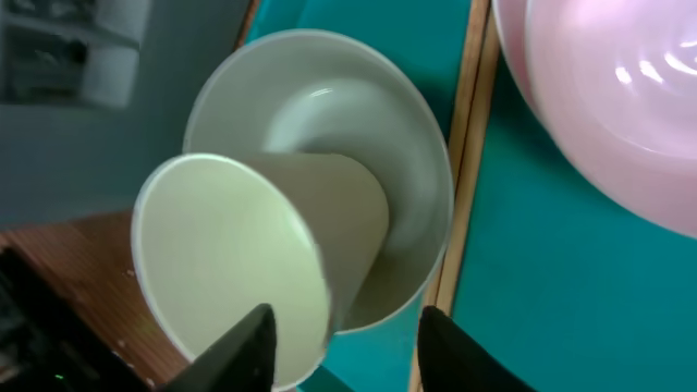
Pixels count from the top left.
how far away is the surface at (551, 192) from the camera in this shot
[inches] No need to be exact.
The surface at (551, 192) is at a depth of 6 inches.
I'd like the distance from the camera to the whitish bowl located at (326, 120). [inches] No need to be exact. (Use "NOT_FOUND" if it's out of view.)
Seen from the camera, the whitish bowl located at (326, 120) lies at a depth of 7 inches.
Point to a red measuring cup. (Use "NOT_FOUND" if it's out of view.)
NOT_FOUND
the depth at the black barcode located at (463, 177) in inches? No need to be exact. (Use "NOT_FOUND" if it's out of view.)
NOT_FOUND
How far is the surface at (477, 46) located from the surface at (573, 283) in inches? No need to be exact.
The direct distance between the surface at (477, 46) and the surface at (573, 283) works out to 4 inches.
